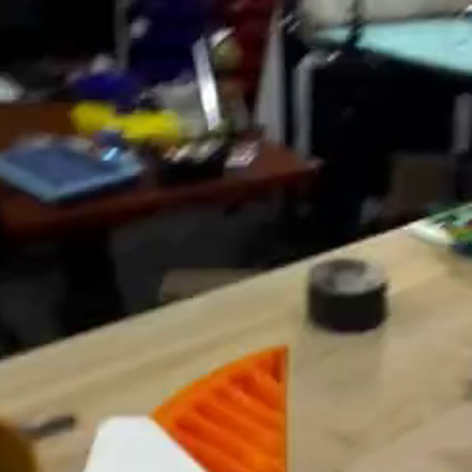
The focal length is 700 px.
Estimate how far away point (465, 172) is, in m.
2.688
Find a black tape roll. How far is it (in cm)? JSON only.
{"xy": [346, 295], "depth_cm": 70.6}
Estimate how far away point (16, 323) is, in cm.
249.5
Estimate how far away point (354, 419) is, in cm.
60.4
